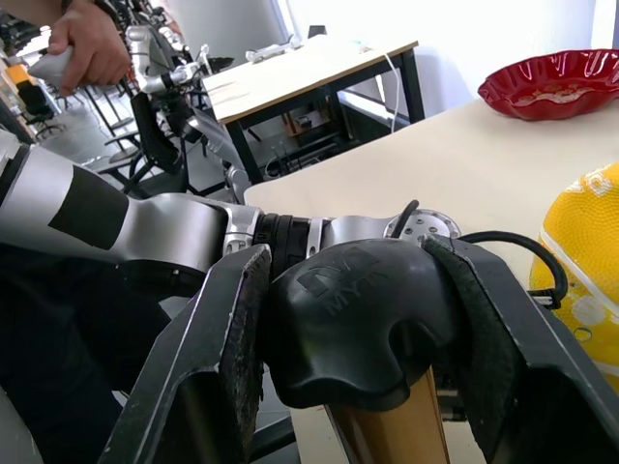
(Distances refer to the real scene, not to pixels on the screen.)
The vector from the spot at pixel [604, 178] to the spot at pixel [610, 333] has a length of 9.1 centimeters.
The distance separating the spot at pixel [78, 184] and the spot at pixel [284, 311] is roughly 23.3 centimeters.
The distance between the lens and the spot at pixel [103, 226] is 25.7 centimeters.
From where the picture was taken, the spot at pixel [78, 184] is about 25.0 centimeters away.
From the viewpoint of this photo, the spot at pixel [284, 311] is 7.6 centimeters away.
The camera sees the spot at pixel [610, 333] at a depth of 20.1 centimeters.
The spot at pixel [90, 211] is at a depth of 25.2 centimeters.
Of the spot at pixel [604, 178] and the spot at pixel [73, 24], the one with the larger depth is the spot at pixel [73, 24].
